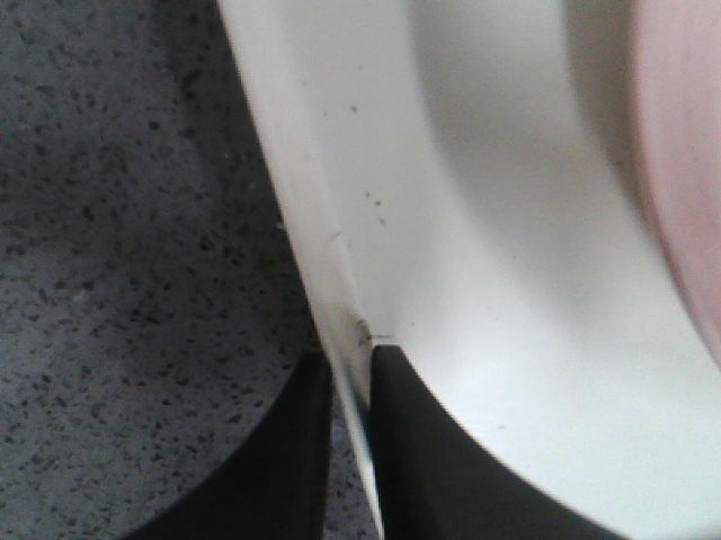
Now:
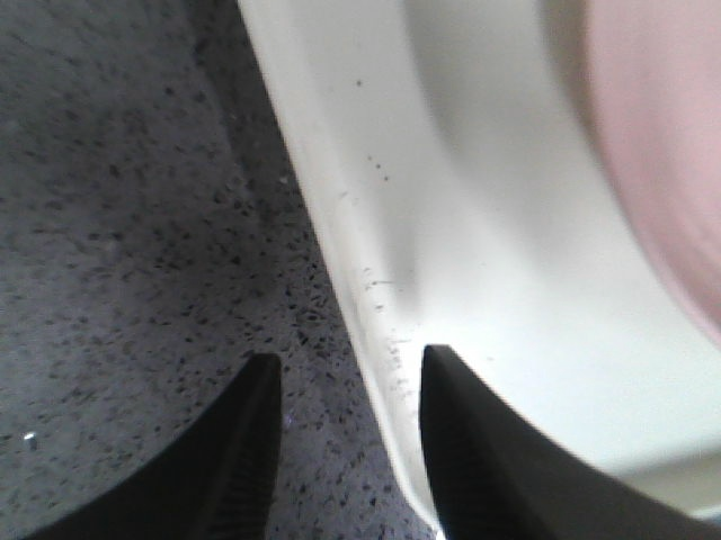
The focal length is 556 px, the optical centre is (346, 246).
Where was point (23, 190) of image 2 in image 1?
out of view
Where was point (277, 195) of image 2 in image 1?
[273, 242]
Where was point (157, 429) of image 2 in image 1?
[128, 501]
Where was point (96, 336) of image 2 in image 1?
[60, 397]
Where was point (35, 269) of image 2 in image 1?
out of view
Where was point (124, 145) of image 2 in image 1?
[100, 184]
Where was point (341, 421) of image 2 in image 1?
[340, 495]
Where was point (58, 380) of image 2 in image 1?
[14, 445]
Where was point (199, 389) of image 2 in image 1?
[178, 458]
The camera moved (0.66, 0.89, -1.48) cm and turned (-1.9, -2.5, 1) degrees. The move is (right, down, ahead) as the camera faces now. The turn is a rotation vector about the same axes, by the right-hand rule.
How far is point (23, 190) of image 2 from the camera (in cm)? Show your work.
In image 1: out of view, so can't triangulate
Depth by eye: about 15.2 cm
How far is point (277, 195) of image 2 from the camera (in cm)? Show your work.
In image 1: (273, 242)
Lens distortion: small
With the camera's turn undone = (273, 242) rotated by (1.9, 2.5, -1) degrees = (297, 225)
Shift in y = 225 - 195 = 30 px
Pixels from centre = 225 - 246 = -21 px
Depth = (focal length * move down - pixels from centre * move ahead) / shift = (556 * 0.89 - (-21) * (-1.48)) / 30 = (494.84 - 31.08) / 30 = 463.76 / 30 = 15.5 cm
